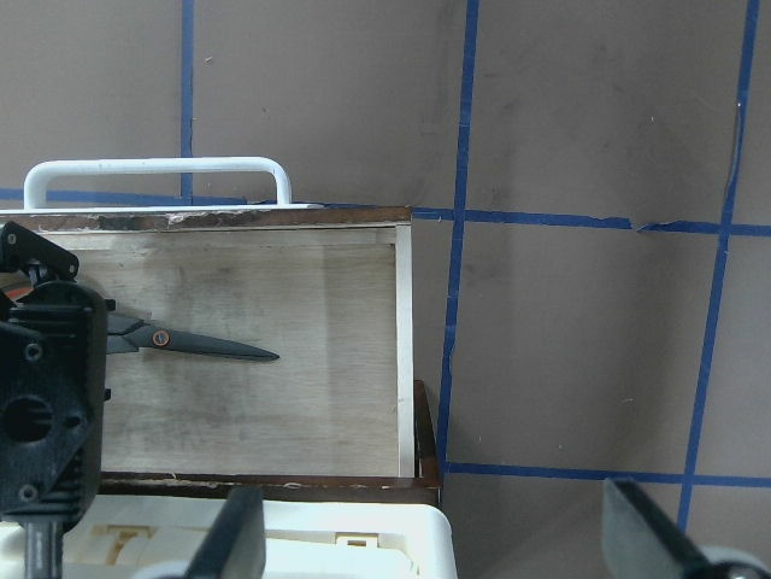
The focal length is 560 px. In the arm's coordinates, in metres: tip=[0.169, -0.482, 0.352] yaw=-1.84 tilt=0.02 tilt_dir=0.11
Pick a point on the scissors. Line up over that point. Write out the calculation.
Scissors: pixel (129, 334)
Spot straight below the gripper: (411, 353)
Offset right in the image ≈ -0.193 m
Offset up in the image ≈ 0.012 m
Image right, in the arm's axes = (cos(yaw), sin(yaw)) = (cos(-1.84), sin(-1.84)) = (-0.266, -0.964)
Image up, in the arm's axes = (-sin(yaw), cos(yaw)) = (0.964, -0.266)
Move = offset right × image right + offset up × image up = -0.193 × (-0.266, -0.964) + 0.012 × (0.964, -0.266) = (0.063, 0.183) m
Target = tip + move = (0.169, -0.482) + (0.063, 0.183) = (0.232, -0.299) m
Length of the move = √(0.063² + 0.183²) = 0.194 m
Already lined up (within 0.02 m)? 0.194 ≥ 0.02, so no
